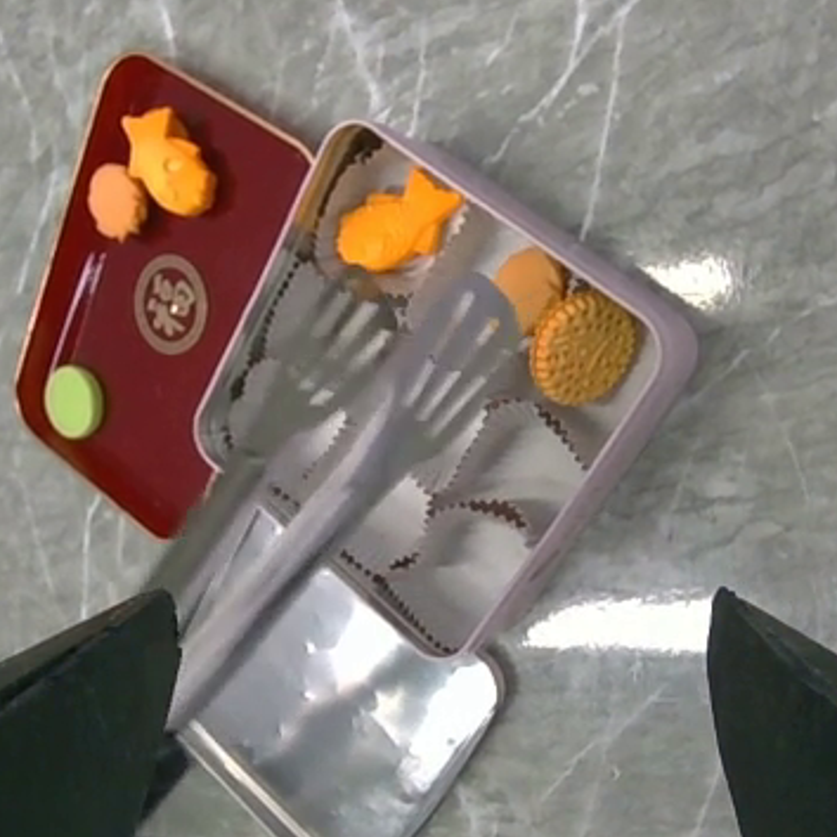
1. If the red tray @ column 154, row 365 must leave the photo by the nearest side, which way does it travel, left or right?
left
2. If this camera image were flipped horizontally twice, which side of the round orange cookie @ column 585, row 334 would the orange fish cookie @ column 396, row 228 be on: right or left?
left
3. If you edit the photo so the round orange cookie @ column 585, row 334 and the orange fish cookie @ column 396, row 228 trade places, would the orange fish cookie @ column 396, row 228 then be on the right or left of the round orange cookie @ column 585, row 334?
right
